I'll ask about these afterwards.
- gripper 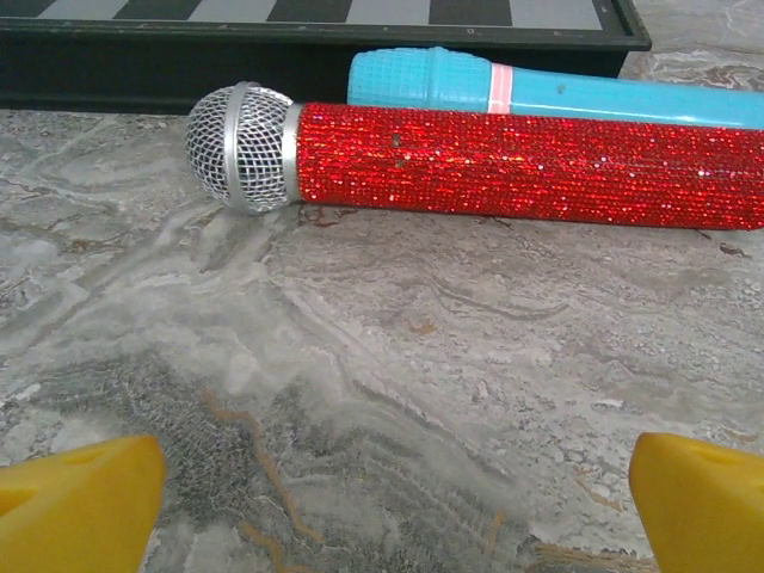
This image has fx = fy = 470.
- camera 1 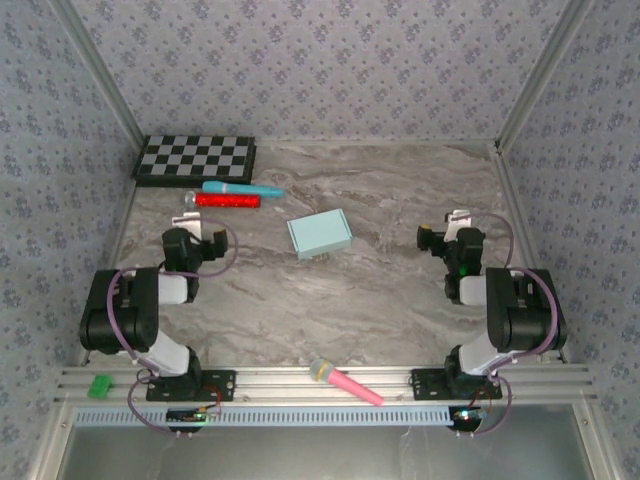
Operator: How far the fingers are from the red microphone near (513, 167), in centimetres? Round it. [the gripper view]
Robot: approximately 12 cm
